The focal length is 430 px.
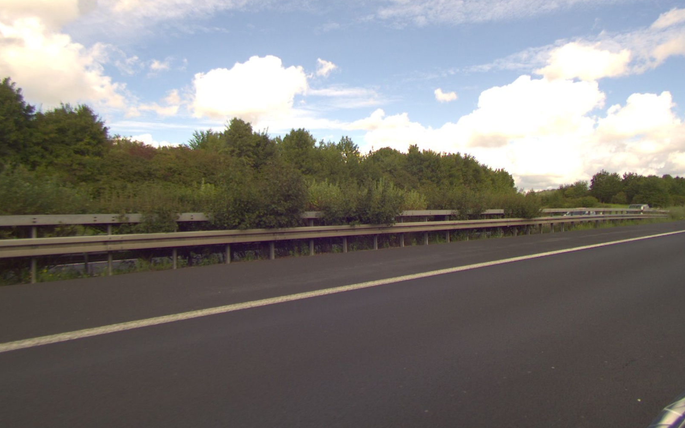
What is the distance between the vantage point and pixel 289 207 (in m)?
10.6

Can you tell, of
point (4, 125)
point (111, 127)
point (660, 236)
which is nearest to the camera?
point (660, 236)

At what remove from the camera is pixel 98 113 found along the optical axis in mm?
33930

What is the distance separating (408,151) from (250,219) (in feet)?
208

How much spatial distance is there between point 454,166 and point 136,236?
7041 cm

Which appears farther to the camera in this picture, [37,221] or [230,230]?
[230,230]

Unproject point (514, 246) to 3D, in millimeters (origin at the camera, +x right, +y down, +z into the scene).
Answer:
(5616, 997, 14030)

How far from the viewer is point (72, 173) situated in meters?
29.8

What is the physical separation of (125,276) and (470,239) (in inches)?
472

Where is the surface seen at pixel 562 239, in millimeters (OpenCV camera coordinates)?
(8200, 907, 16024)

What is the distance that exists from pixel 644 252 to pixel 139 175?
3170 cm

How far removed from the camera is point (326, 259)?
10.3m

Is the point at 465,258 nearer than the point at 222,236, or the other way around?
the point at 222,236

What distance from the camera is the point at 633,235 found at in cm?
1828

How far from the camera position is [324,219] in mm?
12632

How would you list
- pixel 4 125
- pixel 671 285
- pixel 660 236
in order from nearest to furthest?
pixel 671 285, pixel 660 236, pixel 4 125

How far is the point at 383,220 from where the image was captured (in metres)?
13.1

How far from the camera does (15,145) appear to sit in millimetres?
28370

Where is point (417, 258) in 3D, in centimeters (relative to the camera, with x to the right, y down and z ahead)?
(188, 107, 1077)

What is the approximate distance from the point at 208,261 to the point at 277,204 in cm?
211

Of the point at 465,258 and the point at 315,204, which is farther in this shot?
the point at 315,204

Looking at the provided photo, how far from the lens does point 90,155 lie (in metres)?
30.4

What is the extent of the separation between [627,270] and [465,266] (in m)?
3.31
